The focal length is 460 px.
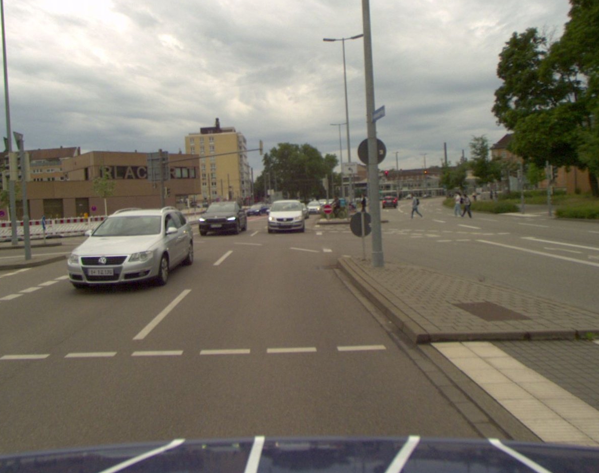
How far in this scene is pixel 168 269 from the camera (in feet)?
29.8

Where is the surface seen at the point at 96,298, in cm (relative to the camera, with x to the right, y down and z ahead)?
(-379, 115, 823)

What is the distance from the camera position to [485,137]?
4194cm

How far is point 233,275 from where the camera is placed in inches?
413

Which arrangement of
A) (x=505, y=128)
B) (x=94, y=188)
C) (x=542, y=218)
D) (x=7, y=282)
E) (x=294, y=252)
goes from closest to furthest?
(x=7, y=282) → (x=294, y=252) → (x=542, y=218) → (x=94, y=188) → (x=505, y=128)

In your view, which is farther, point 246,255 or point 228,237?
point 228,237

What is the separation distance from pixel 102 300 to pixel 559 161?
39.7 meters

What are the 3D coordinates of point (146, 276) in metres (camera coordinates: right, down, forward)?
(-2.78, 0.71, 8.01)

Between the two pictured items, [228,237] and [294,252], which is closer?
[294,252]

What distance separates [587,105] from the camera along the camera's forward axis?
36.7 metres

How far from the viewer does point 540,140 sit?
37.6 metres

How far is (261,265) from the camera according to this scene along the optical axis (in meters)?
12.7

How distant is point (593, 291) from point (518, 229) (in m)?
15.4

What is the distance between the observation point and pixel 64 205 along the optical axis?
4212 cm

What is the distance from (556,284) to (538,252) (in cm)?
532

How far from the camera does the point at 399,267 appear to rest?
39.0 feet

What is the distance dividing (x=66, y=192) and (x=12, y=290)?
119 feet

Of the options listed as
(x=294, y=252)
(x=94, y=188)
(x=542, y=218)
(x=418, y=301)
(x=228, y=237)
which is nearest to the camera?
(x=418, y=301)

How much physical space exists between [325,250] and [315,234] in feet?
24.0

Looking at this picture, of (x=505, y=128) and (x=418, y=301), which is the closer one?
(x=418, y=301)

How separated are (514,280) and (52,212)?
4215cm

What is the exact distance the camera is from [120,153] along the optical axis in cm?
4568

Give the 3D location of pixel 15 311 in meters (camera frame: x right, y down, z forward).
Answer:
(-4.77, 1.25, 7.33)
